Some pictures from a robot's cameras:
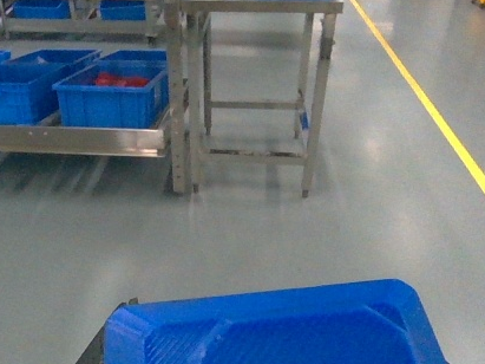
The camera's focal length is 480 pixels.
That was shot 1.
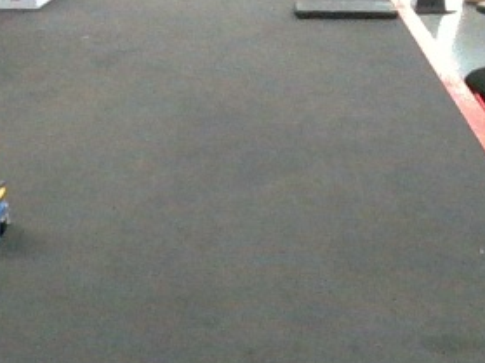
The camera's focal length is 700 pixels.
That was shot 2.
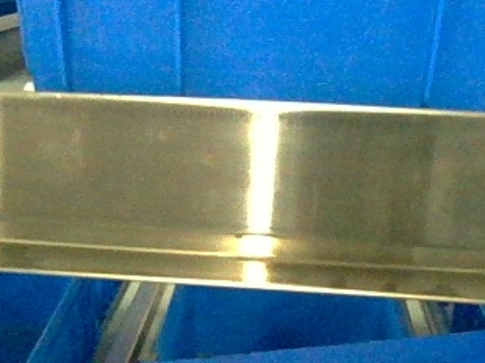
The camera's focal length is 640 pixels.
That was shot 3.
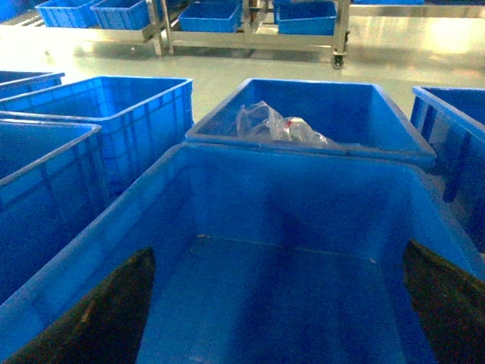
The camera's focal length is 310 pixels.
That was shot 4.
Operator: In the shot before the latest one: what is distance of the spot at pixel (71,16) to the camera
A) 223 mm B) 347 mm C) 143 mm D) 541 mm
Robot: B
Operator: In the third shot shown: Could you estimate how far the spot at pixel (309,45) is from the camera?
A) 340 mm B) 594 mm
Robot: A
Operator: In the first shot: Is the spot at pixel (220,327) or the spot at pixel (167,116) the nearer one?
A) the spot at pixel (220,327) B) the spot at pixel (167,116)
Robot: A
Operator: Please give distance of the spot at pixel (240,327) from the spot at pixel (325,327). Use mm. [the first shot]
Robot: 12 mm
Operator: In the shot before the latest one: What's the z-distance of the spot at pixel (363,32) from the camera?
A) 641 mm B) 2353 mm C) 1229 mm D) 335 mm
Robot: D
